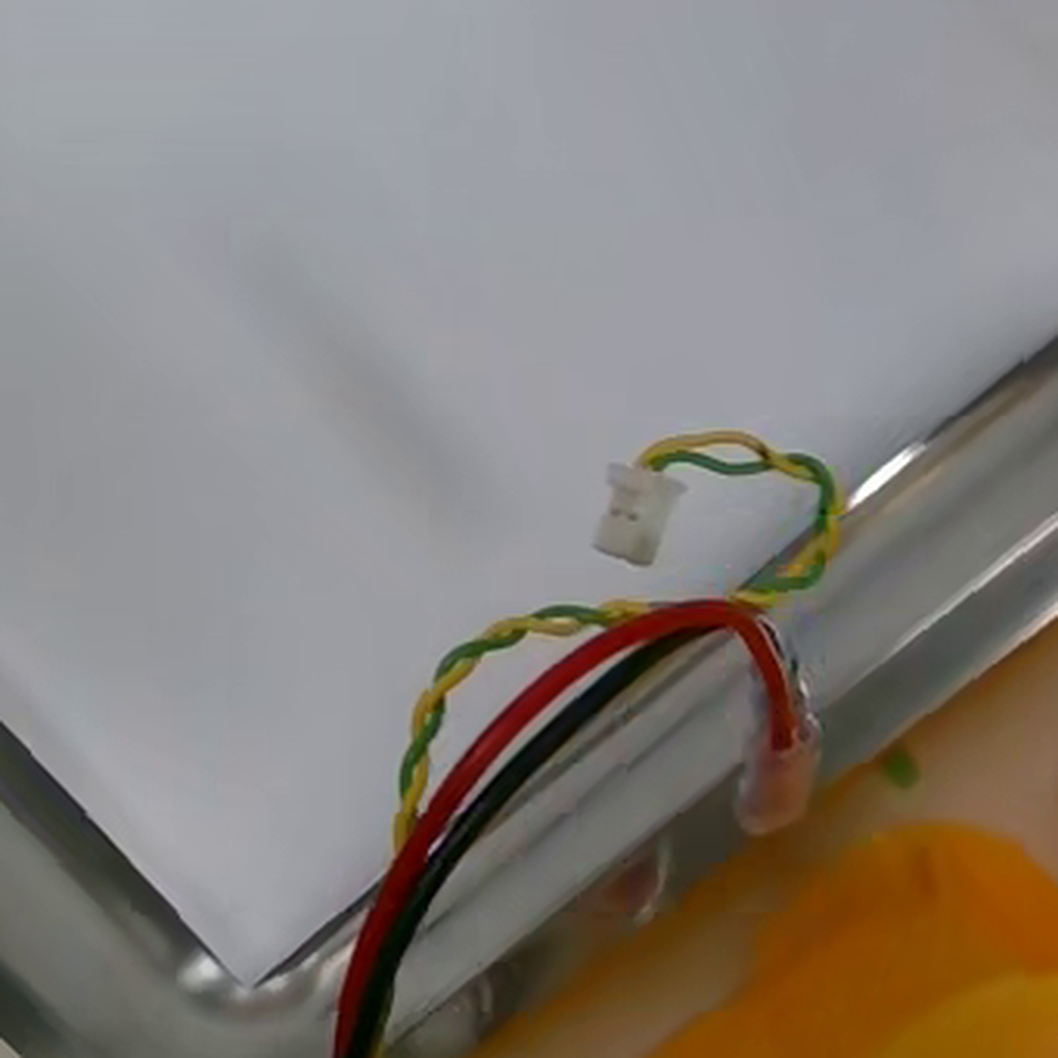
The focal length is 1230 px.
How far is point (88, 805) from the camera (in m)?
0.231
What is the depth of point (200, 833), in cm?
22.9
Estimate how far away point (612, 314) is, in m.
0.195
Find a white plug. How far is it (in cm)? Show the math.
Location: (640, 507)
Opposite edges: (615, 557), (651, 468)
Size in pixels = √((651 − 615)² + (557 − 468)²) = 96 px
Actual size ≈ 1.6 cm
Depth = focal length × actual size / size in pixels = 1230 × 1.6 / 96 = 20.5 cm
